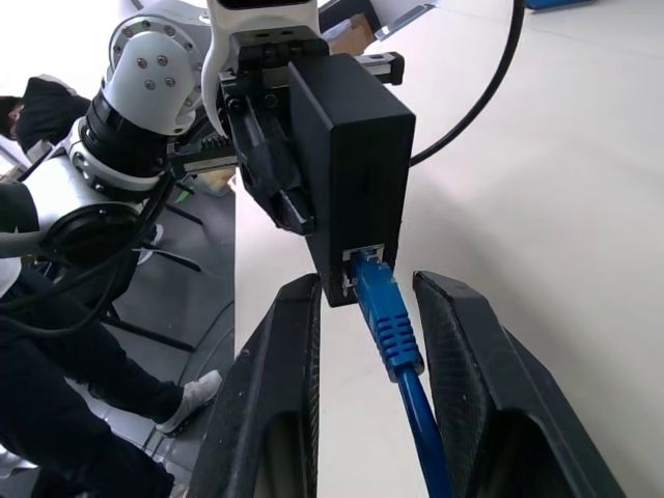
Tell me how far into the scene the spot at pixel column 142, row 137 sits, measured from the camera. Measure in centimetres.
24.0 centimetres
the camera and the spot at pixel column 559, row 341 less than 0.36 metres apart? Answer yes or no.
Yes
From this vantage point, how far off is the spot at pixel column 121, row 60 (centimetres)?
20.9 centimetres
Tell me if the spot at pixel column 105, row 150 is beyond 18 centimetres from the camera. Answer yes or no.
Yes
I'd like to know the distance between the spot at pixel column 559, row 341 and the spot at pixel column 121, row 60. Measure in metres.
0.260 metres
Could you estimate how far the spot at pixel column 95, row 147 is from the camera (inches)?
9.5 inches
